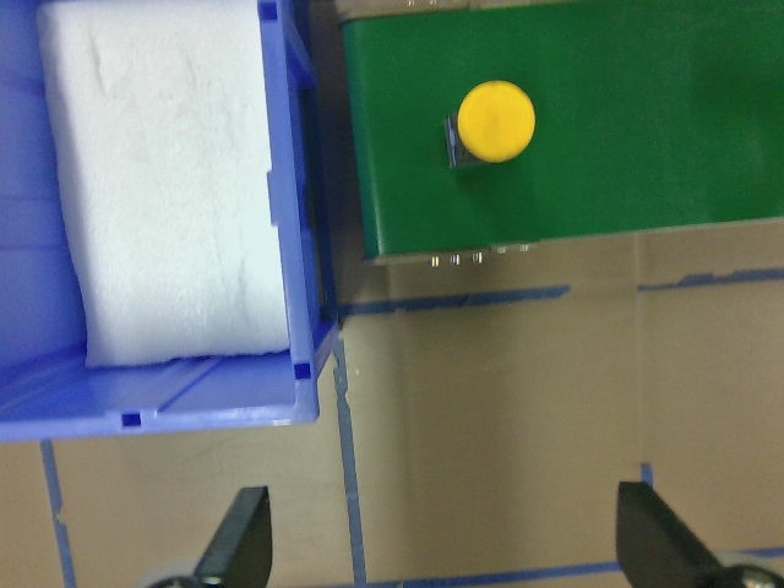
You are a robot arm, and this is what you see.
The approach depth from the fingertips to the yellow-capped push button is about 17.8 centimeters.
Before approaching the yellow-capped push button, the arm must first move 4.5 centimeters right and 14.2 centimeters up.
